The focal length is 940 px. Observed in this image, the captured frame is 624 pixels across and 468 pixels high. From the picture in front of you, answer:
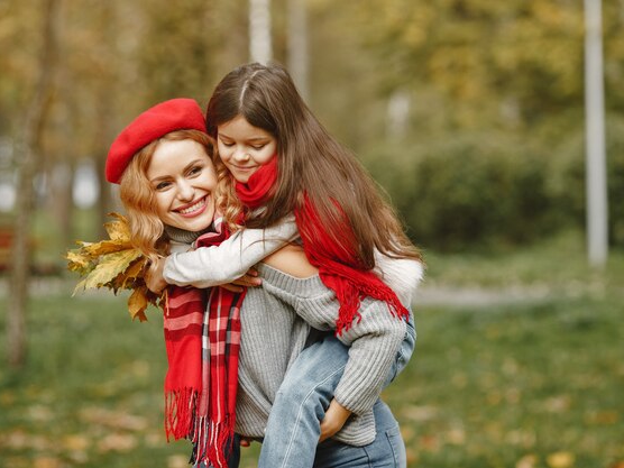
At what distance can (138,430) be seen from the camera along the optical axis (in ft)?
20.7

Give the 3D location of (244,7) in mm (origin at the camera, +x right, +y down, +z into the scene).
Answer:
(-1056, -3525, 14678)

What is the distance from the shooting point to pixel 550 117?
2126cm

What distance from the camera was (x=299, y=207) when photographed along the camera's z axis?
228cm

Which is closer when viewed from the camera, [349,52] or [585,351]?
[585,351]

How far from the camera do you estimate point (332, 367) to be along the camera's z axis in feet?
7.53

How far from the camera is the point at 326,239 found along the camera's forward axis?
225 cm

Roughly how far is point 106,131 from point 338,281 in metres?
17.8

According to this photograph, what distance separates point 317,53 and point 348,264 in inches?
1328

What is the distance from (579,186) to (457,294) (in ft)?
17.7

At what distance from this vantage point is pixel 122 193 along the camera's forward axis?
94.3 inches

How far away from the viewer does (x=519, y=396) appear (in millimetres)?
6873

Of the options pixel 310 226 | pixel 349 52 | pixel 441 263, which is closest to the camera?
pixel 310 226

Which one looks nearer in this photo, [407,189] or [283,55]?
[407,189]

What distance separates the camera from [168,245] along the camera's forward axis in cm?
250

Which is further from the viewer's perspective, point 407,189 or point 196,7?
point 407,189

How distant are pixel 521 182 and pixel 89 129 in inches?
453

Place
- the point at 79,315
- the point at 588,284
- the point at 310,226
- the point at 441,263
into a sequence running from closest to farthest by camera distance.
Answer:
the point at 310,226 → the point at 79,315 → the point at 588,284 → the point at 441,263

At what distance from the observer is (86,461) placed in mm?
5561

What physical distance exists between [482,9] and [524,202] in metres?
3.78

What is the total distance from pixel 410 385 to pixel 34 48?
13577 millimetres

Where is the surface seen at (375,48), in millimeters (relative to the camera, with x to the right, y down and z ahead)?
(1435, -4192, 21377)

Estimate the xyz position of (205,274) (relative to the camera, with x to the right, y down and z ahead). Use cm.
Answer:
(-25, 10, 227)
